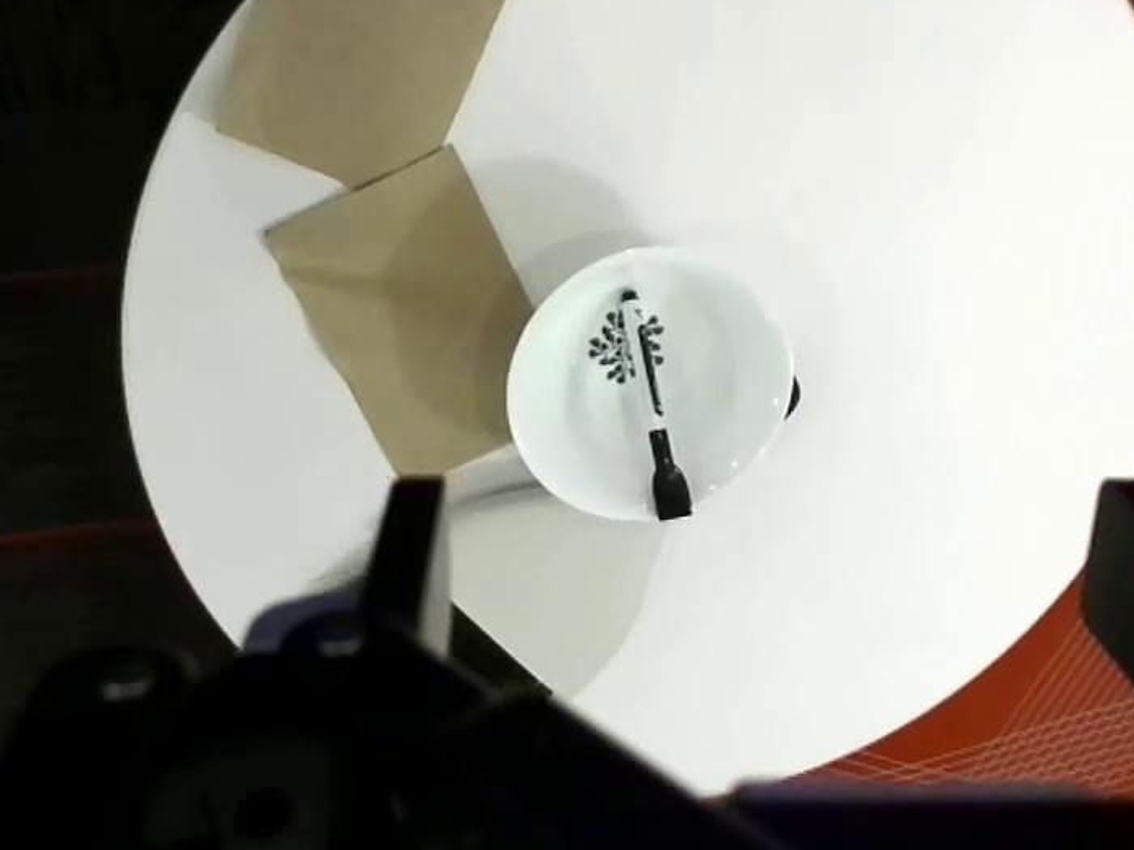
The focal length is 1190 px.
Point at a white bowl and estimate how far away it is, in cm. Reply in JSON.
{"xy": [577, 412], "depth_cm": 61.9}
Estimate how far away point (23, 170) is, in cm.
122.2
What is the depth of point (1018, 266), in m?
0.679
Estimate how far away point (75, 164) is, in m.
1.229
